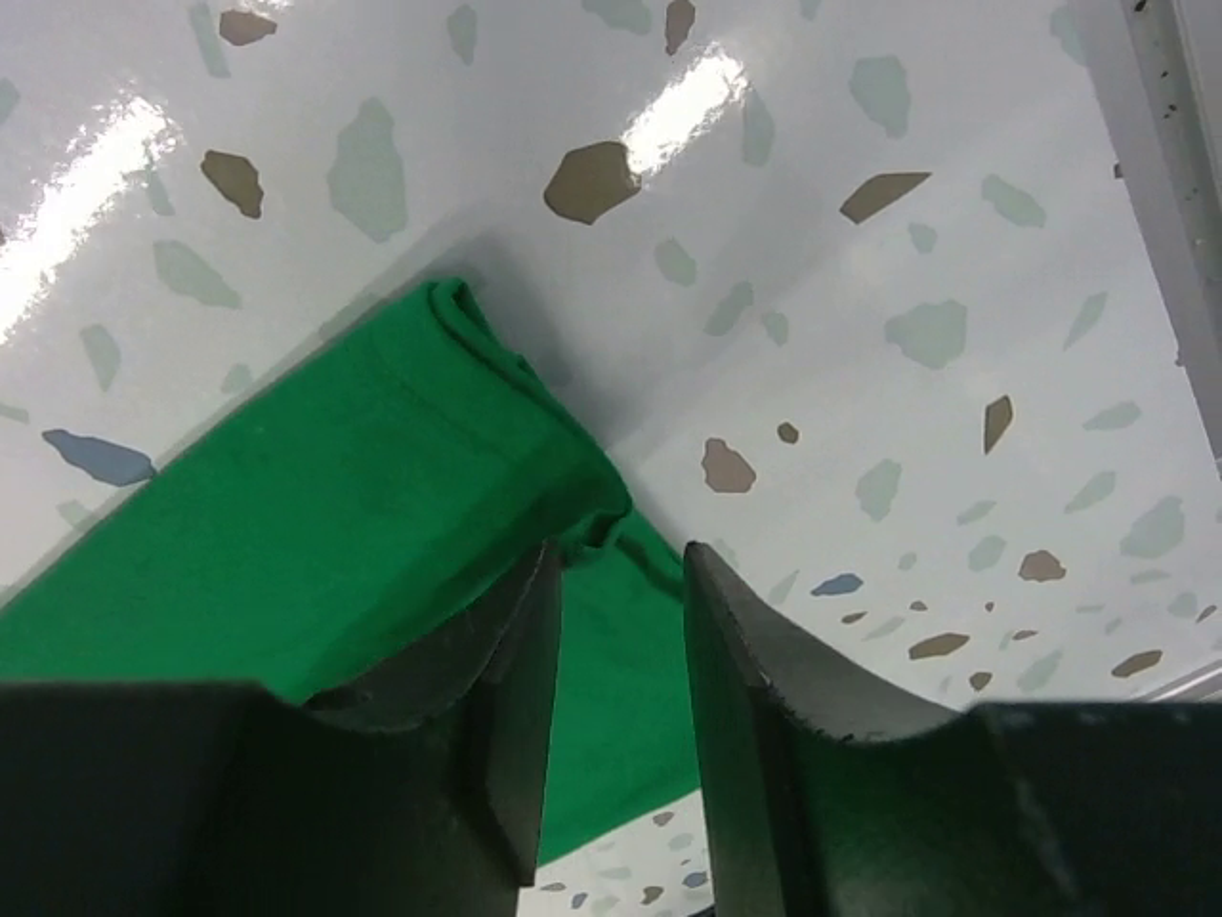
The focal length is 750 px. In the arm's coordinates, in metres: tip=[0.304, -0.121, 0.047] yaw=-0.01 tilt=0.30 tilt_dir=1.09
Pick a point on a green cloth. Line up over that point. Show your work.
Green cloth: at (367, 495)
Going straight down, the gripper lands at: (600, 463)
Error right in the picture ≈ -0.055 m
Error up in the picture ≈ -0.005 m
Picture right, in the arm's axes = (cos(yaw), sin(yaw)) = (cos(-0.01), sin(-0.01)) = (1.000, -0.010)
Picture up, in the arm's axes = (-sin(yaw), cos(yaw)) = (0.010, 1.000)
Move = error right × picture right + error up × picture up = -0.055 × (1.000, -0.010) + (-0.005) × (0.010, 1.000) = (-0.055, -0.004) m
New position = tip + move = (0.304, -0.121) + (-0.055, -0.004) = (0.249, -0.125) m
Distance to move = √((-0.055)² + (-0.004)²) = 0.055 m
Lined up already (within 0.02 m)? 0.055 ≥ 0.02, so no
